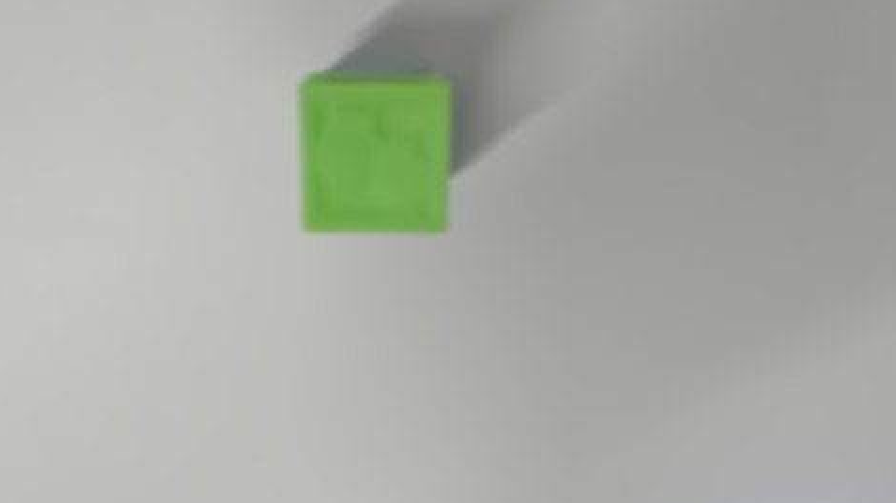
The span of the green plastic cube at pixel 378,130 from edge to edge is 5.2 cm.
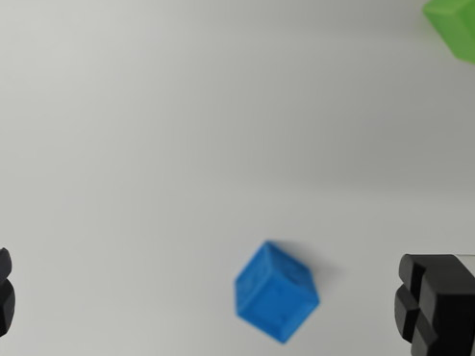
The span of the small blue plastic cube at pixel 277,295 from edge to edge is 6.9 cm.
